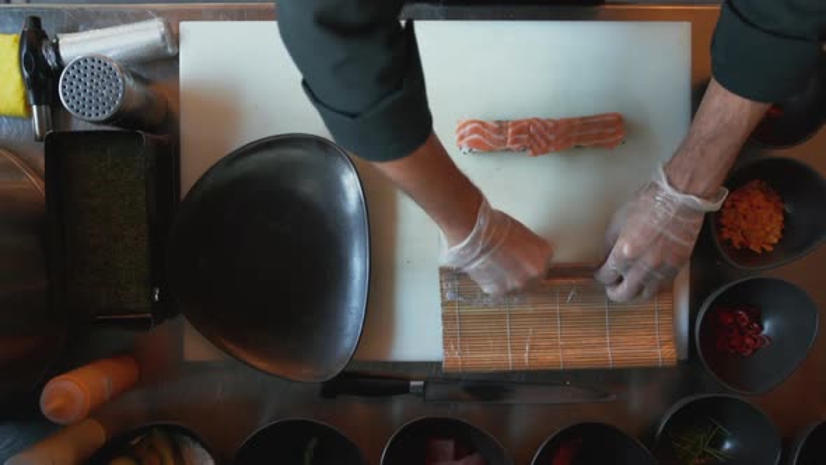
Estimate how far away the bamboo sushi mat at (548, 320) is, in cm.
99.3
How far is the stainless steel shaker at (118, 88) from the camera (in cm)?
92.7
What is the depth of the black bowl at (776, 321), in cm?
99.8
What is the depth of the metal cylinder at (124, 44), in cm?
100.7
